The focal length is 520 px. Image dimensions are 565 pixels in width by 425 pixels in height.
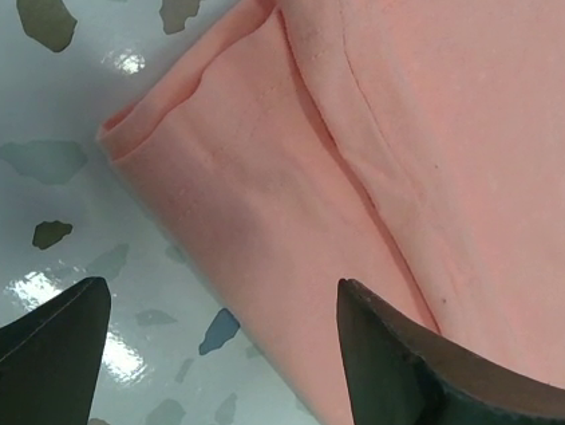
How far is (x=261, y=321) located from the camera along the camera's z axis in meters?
0.205

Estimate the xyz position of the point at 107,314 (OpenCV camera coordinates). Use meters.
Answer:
(-0.050, 0.029, 0.145)

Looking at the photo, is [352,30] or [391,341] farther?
[352,30]

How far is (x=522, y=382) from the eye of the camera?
0.080 m

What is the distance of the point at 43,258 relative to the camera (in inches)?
6.33

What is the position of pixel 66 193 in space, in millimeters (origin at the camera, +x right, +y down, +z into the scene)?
(-67, -6, 158)

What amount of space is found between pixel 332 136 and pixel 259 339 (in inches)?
3.33

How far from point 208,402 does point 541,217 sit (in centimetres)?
17.9

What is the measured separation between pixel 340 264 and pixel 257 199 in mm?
49

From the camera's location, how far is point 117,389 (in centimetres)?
18.7

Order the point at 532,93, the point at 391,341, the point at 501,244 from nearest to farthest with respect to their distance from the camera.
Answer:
the point at 391,341, the point at 532,93, the point at 501,244

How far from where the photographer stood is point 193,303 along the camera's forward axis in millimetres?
190

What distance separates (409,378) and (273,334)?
128 millimetres

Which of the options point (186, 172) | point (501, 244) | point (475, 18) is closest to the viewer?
point (186, 172)

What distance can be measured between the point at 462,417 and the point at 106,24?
13.6cm

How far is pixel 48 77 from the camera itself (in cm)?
14.6

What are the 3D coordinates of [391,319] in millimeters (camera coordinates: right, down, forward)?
(22, 22, 110)

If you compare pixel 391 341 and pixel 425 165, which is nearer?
pixel 391 341

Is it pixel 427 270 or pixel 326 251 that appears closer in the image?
pixel 326 251

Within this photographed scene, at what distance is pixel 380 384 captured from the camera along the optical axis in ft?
0.341

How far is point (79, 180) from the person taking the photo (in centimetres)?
15.9

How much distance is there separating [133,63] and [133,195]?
4.2 centimetres

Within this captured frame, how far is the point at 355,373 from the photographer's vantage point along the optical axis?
0.414 feet
